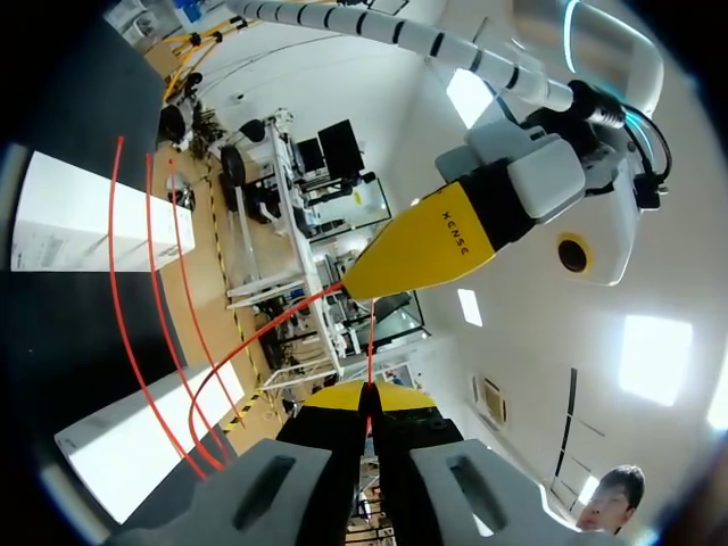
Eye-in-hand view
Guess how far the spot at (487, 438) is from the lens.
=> about 3.46 meters
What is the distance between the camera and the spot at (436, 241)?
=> about 0.07 meters
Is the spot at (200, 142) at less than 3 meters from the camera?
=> yes
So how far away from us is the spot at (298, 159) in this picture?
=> about 2.07 meters
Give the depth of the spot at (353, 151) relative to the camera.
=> about 2.09 meters
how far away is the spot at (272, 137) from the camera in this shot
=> about 1.72 meters
